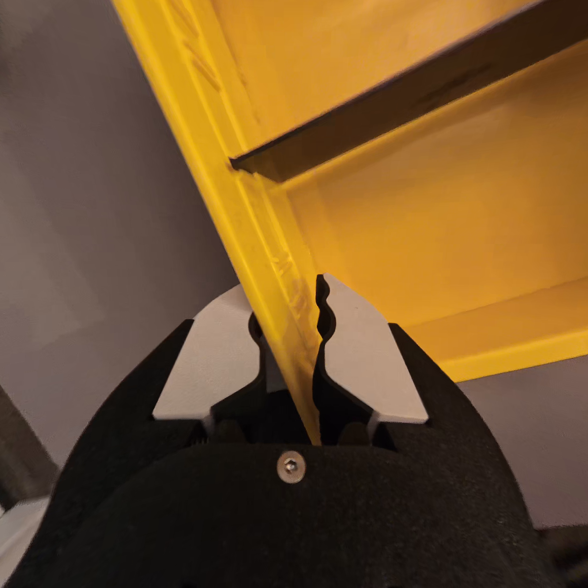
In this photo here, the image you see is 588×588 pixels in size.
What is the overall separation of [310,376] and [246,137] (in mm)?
130

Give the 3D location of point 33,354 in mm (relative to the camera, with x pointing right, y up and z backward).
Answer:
(-276, -64, -261)

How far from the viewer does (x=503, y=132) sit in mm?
149

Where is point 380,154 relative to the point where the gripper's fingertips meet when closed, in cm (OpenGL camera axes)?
(5.8, 8.3, -1.8)

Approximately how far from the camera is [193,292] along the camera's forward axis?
21.1 centimetres

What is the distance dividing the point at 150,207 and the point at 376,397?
0.696 feet

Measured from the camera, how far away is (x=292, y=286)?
0.130 m

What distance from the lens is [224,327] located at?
0.294 feet

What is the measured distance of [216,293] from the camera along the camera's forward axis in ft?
0.683

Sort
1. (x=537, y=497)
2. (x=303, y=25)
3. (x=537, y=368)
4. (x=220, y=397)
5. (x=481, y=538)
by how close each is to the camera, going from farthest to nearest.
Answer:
(x=537, y=497), (x=537, y=368), (x=303, y=25), (x=220, y=397), (x=481, y=538)

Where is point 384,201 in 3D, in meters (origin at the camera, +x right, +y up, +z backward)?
(0.062, 0.064, -0.170)

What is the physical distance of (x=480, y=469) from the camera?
0.175ft

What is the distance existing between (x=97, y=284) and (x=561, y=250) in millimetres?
359

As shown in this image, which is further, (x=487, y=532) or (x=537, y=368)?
(x=537, y=368)

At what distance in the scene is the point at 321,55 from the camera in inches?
6.00

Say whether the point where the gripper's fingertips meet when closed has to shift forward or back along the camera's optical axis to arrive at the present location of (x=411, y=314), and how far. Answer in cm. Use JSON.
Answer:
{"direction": "forward", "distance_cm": 4.3}

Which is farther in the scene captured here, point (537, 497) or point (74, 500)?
point (537, 497)

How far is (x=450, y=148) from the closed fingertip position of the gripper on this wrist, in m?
0.130

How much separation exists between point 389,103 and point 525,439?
0.263 m

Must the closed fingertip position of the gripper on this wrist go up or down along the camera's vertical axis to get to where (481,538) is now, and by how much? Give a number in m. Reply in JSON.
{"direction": "down", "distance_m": 0.049}

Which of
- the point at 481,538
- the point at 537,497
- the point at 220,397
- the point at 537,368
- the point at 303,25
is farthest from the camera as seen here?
the point at 537,497

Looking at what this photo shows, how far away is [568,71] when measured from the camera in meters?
0.136

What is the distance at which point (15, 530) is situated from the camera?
141.3 cm

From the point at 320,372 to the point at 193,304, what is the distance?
170mm

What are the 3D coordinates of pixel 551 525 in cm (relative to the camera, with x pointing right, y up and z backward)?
(22.3, -20.1, -21.4)

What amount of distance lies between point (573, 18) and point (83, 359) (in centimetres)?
39.7
